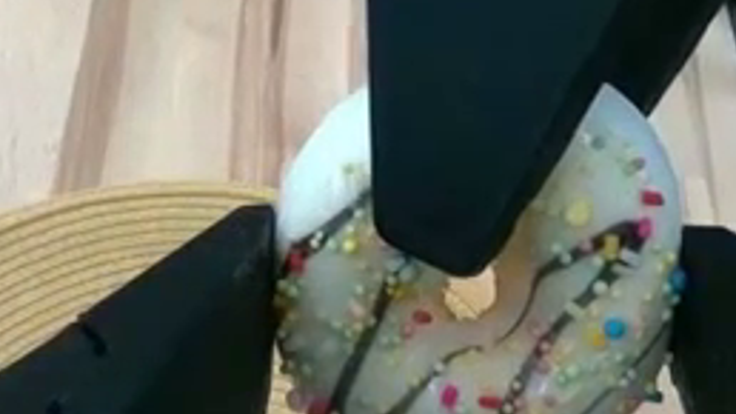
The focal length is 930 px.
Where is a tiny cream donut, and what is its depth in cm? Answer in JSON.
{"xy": [460, 406], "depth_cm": 9.5}
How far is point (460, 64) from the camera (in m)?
0.08
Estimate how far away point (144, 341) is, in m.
0.07
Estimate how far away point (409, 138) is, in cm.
8.5
